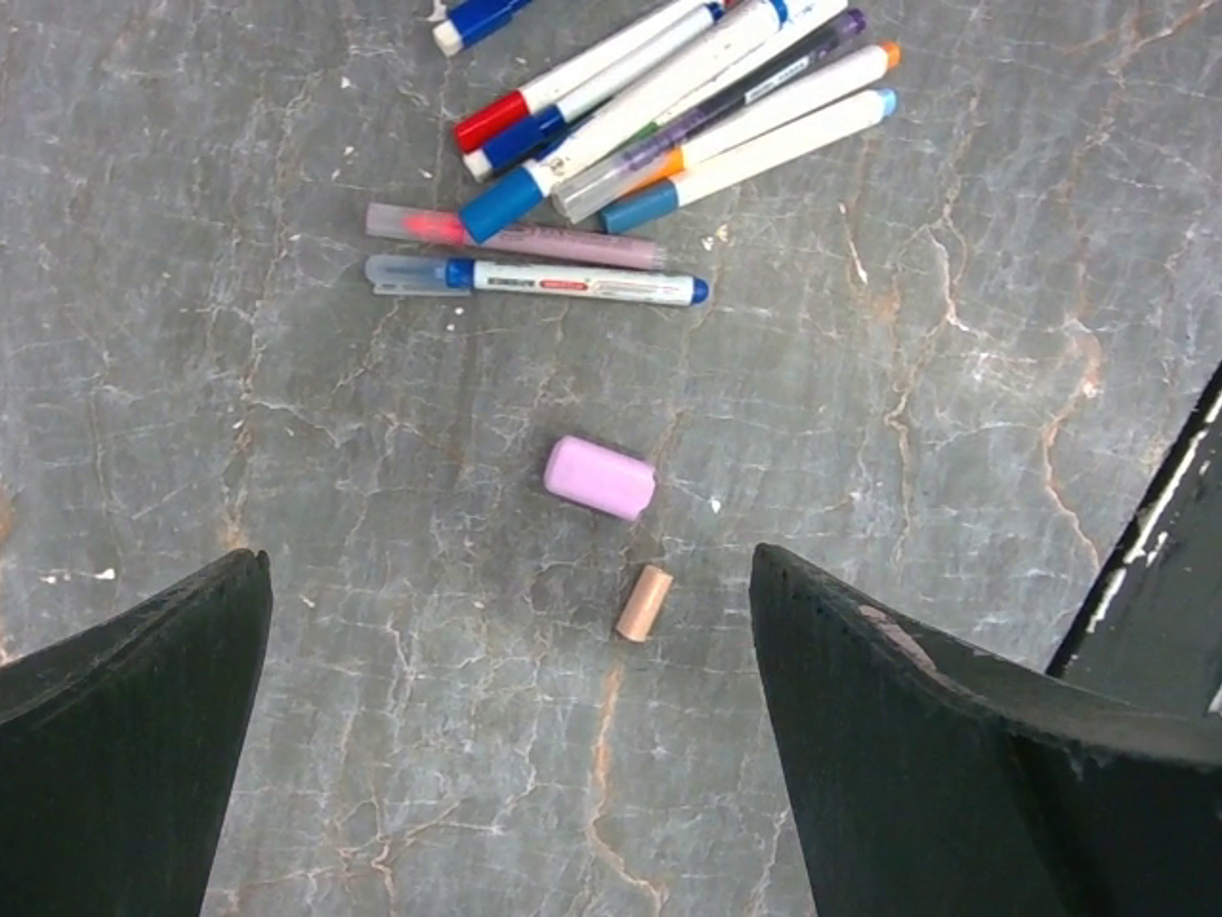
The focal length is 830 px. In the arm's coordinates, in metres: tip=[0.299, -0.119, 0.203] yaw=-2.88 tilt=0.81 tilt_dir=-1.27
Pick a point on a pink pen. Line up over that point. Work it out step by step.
Pink pen: at (434, 228)
Going straight down, the gripper lands at: (529, 472)
Offset right in the picture: about -0.036 m
Offset up in the picture: about 0.097 m
Picture right, in the arm's axes = (cos(yaw), sin(yaw)) = (cos(-2.88), sin(-2.88)) = (-0.966, -0.259)
Picture up, in the arm's axes = (-sin(yaw), cos(yaw)) = (0.259, -0.966)
Move = offset right * picture right + offset up * picture up = -0.036 * (-0.966, -0.259) + 0.097 * (0.259, -0.966) = (0.060, -0.084) m
New position = tip + move = (0.299, -0.119) + (0.060, -0.084) = (0.359, -0.203) m
Length of the move = sqrt(0.060^2 + (-0.084)^2) = 0.103 m
Lined up before moving (within 0.02 m)? 0.103 >= 0.02, so no
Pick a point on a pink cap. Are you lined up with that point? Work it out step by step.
Pink cap: at (602, 478)
Going straight down, the gripper lands at: (529, 472)
Offset right in the picture: about 0.029 m
Offset up in the picture: about -0.001 m
Picture right, in the arm's axes = (cos(yaw), sin(yaw)) = (cos(-2.88), sin(-2.88)) = (-0.966, -0.259)
Picture up, in the arm's axes = (-sin(yaw), cos(yaw)) = (0.259, -0.966)
Move = offset right * picture right + offset up * picture up = 0.029 * (-0.966, -0.259) + (-0.001) * (0.259, -0.966) = (-0.028, -0.007) m
New position = tip + move = (0.299, -0.119) + (-0.028, -0.007) = (0.271, -0.126) m
Length of the move = sqrt((-0.028)^2 + (-0.007)^2) = 0.029 m
Lined up (within 0.02 m)? 0.029 >= 0.02, so no
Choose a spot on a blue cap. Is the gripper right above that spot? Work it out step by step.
Blue cap: at (648, 205)
Going straight down, the gripper lands at: (529, 472)
Offset right in the picture: about 0.047 m
Offset up in the picture: about 0.105 m
Picture right, in the arm's axes = (cos(yaw), sin(yaw)) = (cos(-2.88), sin(-2.88)) = (-0.966, -0.259)
Picture up, in the arm's axes = (-sin(yaw), cos(yaw)) = (0.259, -0.966)
Move = offset right * picture right + offset up * picture up = 0.047 * (-0.966, -0.259) + 0.105 * (0.259, -0.966) = (-0.018, -0.114) m
New position = tip + move = (0.299, -0.119) + (-0.018, -0.114) = (0.281, -0.233) m
Length of the move = sqrt((-0.018)^2 + (-0.114)^2) = 0.115 m
Lined up (within 0.02 m)? 0.115 >= 0.02, so no
